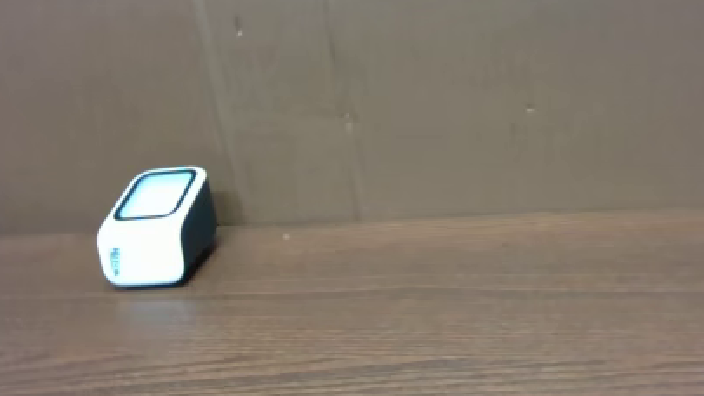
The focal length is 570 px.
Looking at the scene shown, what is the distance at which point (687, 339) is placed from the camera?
371 mm

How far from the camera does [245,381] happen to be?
0.41m

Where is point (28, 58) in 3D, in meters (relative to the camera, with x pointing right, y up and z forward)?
(-0.377, 0.163, 0.695)

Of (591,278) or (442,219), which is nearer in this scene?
(591,278)

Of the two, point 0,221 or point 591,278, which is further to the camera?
point 0,221

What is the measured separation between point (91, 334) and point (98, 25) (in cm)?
34.8

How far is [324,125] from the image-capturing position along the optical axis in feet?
2.07

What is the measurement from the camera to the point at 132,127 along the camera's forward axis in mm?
693

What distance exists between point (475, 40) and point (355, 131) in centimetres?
15.7

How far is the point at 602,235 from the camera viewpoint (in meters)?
0.53

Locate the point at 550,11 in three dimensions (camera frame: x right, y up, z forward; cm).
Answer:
(18.7, 17.5, 53.0)

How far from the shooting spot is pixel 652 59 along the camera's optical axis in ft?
1.71

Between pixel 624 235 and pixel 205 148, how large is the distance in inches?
18.43

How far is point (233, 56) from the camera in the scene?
626 mm

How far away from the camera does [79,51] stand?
0.67 m

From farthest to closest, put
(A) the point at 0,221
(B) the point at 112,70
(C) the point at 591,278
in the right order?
(A) the point at 0,221
(B) the point at 112,70
(C) the point at 591,278

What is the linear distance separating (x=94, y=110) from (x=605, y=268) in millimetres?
595

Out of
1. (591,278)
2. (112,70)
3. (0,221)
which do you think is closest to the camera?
(591,278)

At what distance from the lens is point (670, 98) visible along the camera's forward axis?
529mm

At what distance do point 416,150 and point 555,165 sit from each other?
0.15 metres

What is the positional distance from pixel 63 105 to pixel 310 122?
1.024 ft

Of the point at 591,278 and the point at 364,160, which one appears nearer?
the point at 591,278

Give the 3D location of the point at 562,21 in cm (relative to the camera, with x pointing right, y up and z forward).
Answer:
(19.9, 16.6, 53.0)
